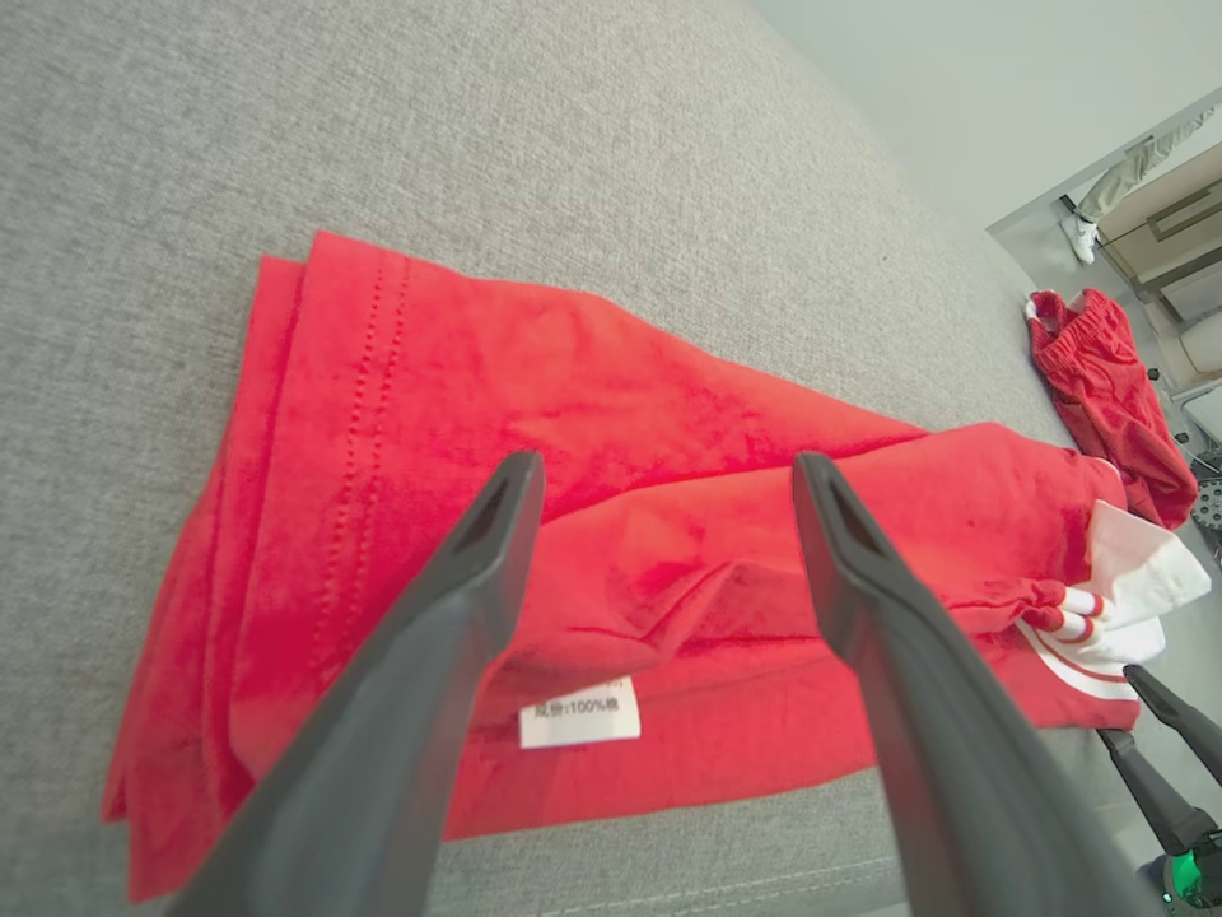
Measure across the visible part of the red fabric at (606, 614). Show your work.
Actual span ≈ 12.7 cm
Opposite edges: (552, 289), (639, 811)
Span in pixels = √((639 - 552)² + (811 - 289)²) = 529 px
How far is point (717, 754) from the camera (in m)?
0.160
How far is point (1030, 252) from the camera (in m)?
2.145
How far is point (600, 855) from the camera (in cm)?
15.8
